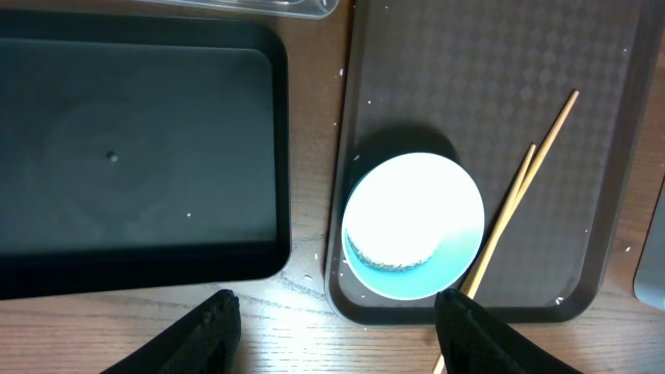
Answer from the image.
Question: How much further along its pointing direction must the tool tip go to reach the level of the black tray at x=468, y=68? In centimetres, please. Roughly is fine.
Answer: About 25 cm.

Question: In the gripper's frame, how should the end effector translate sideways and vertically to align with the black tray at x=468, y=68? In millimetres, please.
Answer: Right 119 mm; up 36 mm.

